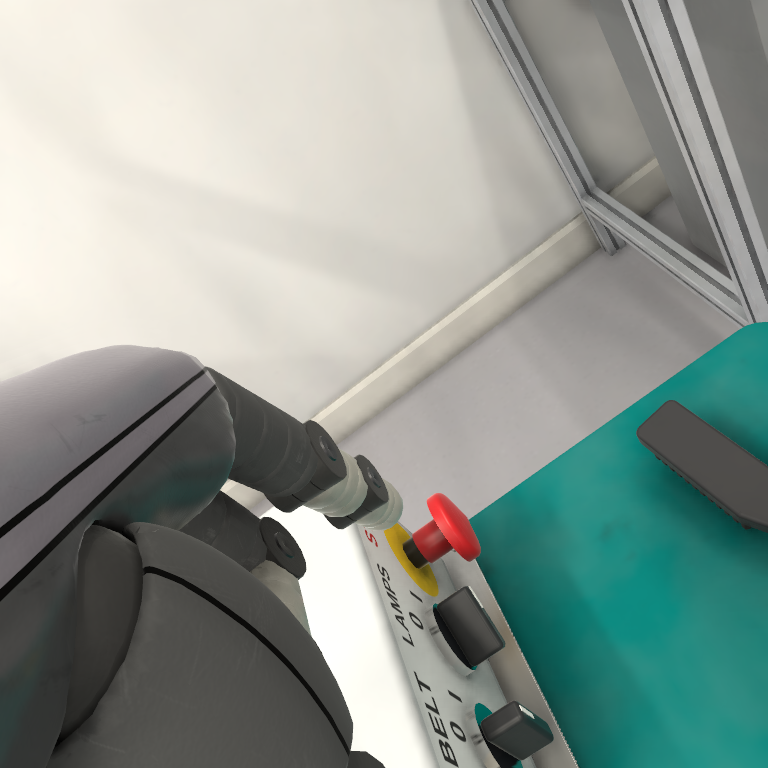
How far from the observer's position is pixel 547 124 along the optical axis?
4.442ft

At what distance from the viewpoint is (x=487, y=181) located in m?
1.453

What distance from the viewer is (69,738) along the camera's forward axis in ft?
0.224

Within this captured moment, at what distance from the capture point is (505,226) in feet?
4.996

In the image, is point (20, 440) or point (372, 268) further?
point (372, 268)

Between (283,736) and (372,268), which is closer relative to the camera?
(283,736)

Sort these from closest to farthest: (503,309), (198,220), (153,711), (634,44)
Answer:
1. (153,711)
2. (634,44)
3. (198,220)
4. (503,309)

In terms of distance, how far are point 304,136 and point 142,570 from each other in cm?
131.7

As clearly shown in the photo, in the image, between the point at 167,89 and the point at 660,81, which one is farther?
the point at 167,89

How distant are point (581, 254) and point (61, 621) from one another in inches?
64.28

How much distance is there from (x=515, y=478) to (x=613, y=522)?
102.8 centimetres

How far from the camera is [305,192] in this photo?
136.3cm

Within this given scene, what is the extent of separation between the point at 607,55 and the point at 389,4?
44.0 cm

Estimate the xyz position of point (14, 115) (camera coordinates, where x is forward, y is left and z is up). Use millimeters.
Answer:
(1160, 588, 427)

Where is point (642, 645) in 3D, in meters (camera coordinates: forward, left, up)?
(0.306, -0.108, -0.110)

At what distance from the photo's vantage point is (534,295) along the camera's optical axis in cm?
162.7

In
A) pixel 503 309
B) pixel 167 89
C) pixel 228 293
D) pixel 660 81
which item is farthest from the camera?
pixel 503 309

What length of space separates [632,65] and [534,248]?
18.86 inches

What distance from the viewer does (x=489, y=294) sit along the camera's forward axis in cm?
159.2

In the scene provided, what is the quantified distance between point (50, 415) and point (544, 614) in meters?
0.299

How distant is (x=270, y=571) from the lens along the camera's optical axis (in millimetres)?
154

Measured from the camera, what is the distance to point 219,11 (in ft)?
3.794

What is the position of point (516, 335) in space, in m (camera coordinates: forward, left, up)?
(1.589, -0.289, 0.106)
